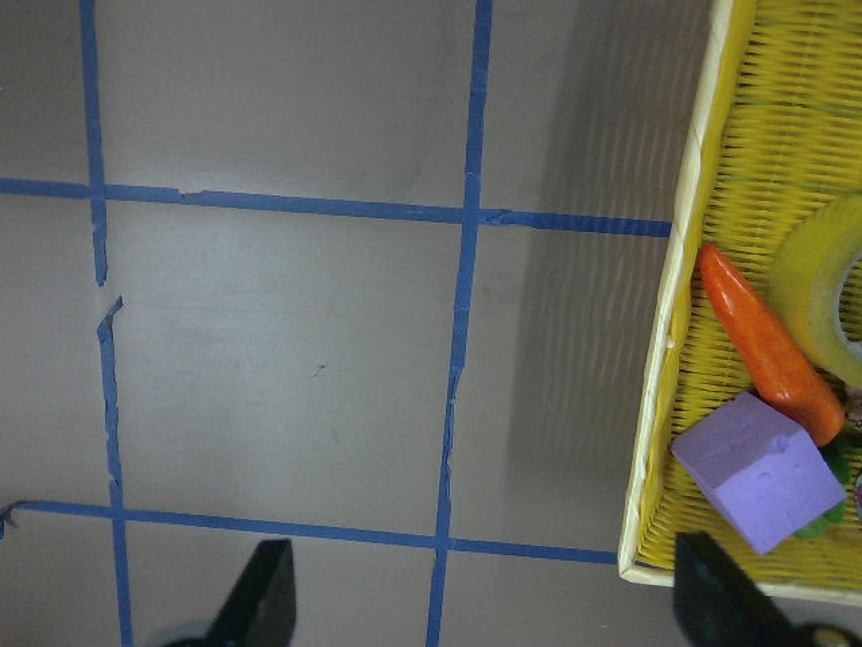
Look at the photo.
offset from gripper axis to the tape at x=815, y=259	200 mm right / 74 mm up
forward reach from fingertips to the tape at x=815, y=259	200 mm
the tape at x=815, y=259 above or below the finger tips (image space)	above
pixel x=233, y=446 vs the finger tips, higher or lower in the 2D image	higher
